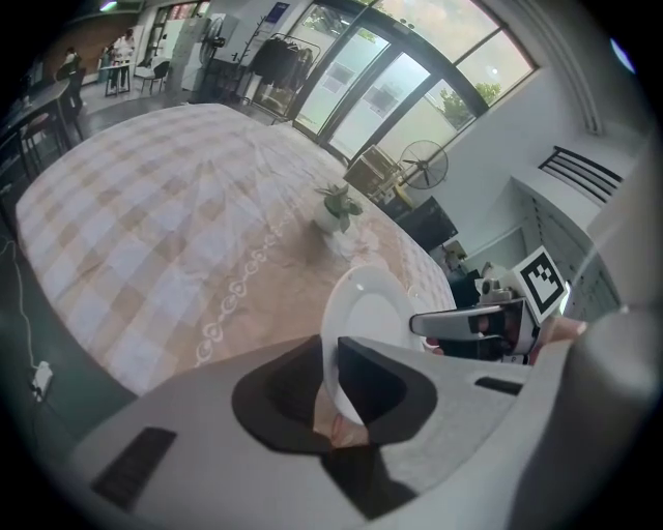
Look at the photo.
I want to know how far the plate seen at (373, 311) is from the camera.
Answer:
147 mm
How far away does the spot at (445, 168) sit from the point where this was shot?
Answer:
1900 mm
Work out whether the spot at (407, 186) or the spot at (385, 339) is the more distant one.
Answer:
The spot at (407, 186)
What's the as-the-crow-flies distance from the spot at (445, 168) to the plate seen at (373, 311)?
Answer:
2950 mm
